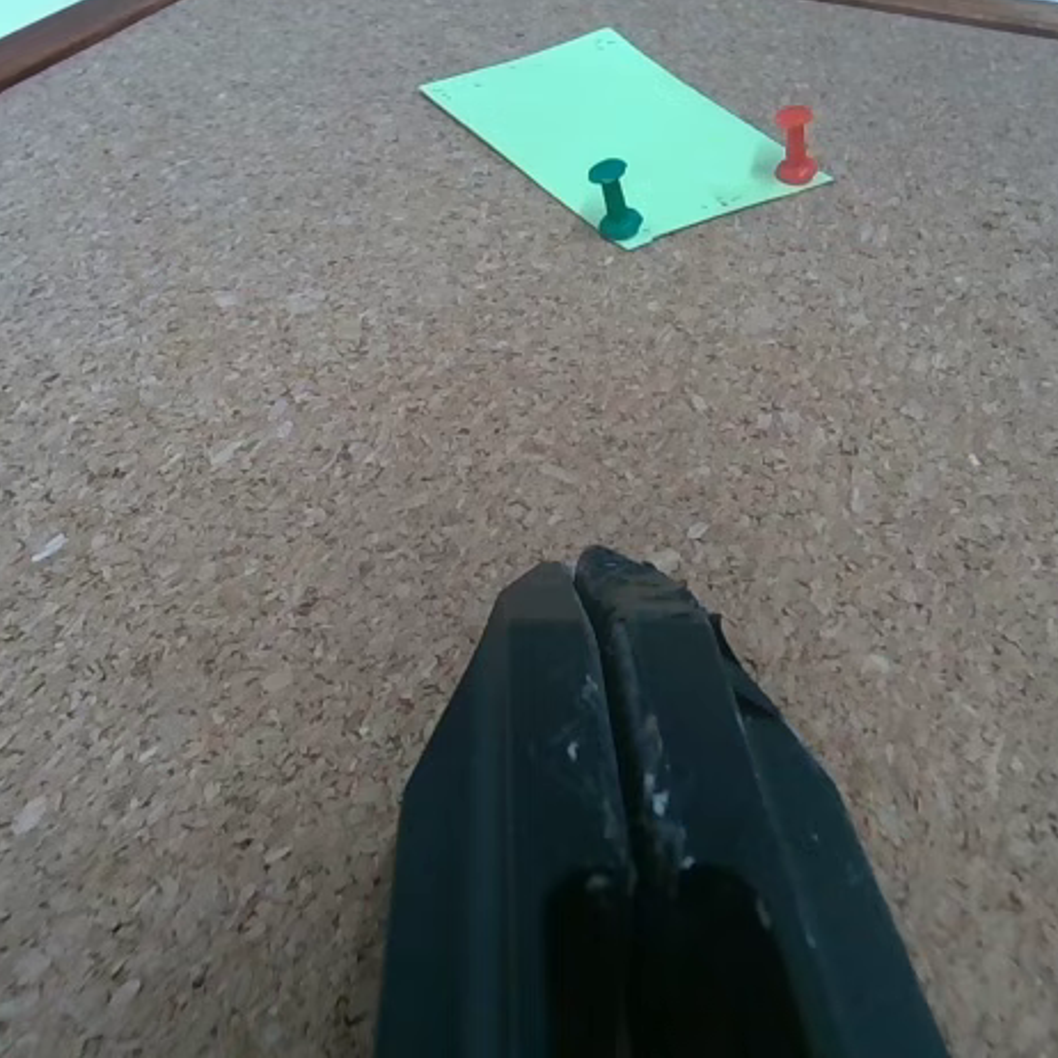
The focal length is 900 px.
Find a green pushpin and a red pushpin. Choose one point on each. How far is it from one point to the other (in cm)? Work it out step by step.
Green pushpin: at (614, 200), depth ≈ 15.7 cm
Red pushpin: at (795, 143), depth ≈ 17.0 cm
Offset in the image plane ≈ 4.0 cm
Depth offset = 17.0 - 15.7 = 1.3 cm
Distance = sqrt(offset in the image plane^2 + depth offset^2) = sqrt(4.0^2 + 1.3^2) = 4.2 cm
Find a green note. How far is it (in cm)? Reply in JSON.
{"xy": [608, 129], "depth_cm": 18.5}
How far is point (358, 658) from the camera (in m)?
0.10
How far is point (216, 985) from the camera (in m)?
0.08
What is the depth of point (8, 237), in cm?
16.1
